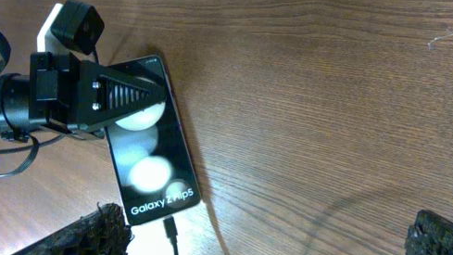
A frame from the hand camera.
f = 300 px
**Left of the end effector or right of it, where's the phone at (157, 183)?
A: right
B: left**
B

**How far is the phone in front of your fingers, counting only the direction they point?
A: 0.834 meters
B: 0.294 meters
C: 0.175 meters
D: 0.496 meters**
C

